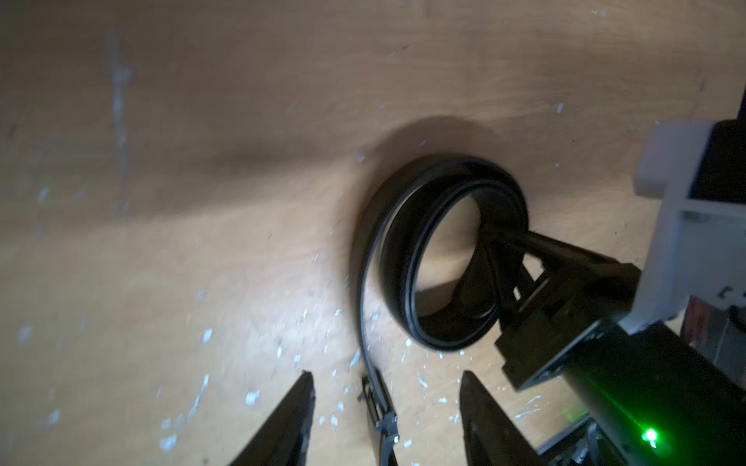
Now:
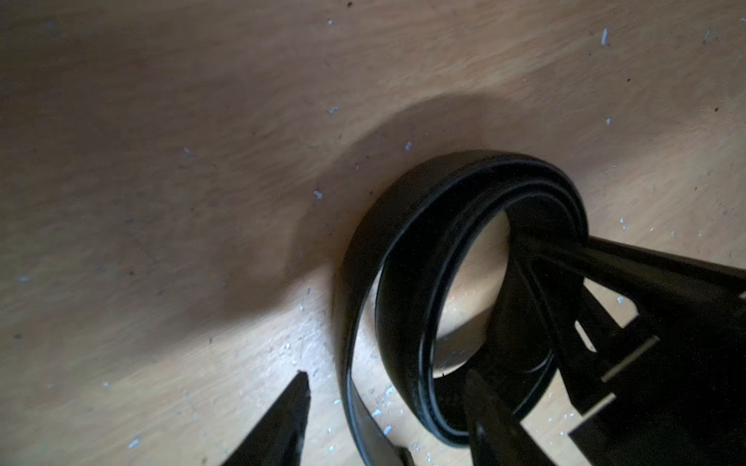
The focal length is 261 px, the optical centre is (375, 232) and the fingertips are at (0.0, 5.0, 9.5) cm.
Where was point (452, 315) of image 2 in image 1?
[431, 274]
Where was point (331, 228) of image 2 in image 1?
[364, 183]
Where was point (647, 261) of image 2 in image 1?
[554, 244]
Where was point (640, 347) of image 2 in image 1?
[540, 285]
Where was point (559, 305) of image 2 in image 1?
[504, 275]
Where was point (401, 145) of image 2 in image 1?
[419, 141]
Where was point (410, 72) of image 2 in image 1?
[432, 96]
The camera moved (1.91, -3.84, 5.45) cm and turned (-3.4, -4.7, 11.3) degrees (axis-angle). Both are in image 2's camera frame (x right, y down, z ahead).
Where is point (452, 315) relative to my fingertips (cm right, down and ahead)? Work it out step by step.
Same point in image 1: (431, 274)
Lens distortion: small
Without the rotation = (431, 274) rotated by (3.4, 4.7, -11.3) degrees = (459, 245)
Disparity in y = 245 - 315 = -70 px
Pixels from centre = 245 - 232 = 13 px
Depth = (focal length * move down - pixels from centre * move ahead) / disparity = (261 * (-3.84) - 13 * 5.45) / (-70) = (-1002.24 - 70.85) / (-70) = -1073.09 / (-70) = 15.3 cm
Right of the camera: about 4.5 cm
Down from the camera: about 4.5 cm
Offset = (right, down, depth) - fingertips = (4.5, 4.5, 15.3) - (0.0, 5.0, 9.5) = (4.5, -0.5, 5.8) cm
Between the fingers? no
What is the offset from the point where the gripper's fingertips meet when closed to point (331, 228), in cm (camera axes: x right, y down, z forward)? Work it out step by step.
Same point in image 1: (364, 183)
Lens distortion: small, but non-square pixels can throw off triangulation
Depth by eye: about 11.8 cm
Right of the camera = (x - centre x) * depth / focal length = (331 - 375) * 11.8 / 261 = -2.0 cm
Down from the camera = (y - centre y) * depth / focal length = (228 - 232) * 11.8 / 261 = -0.2 cm
Offset = (right, down, depth) - fingertips = (-2.0, -0.2, 11.8) - (0.0, 5.0, 9.5) = (-2.0, -5.2, 2.3) cm
Between the fingers? no
